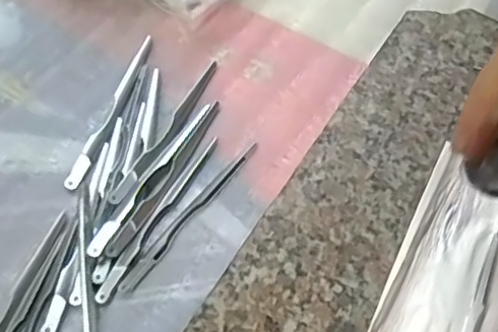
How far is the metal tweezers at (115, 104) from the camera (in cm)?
32.3
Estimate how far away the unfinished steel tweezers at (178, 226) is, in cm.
29.8
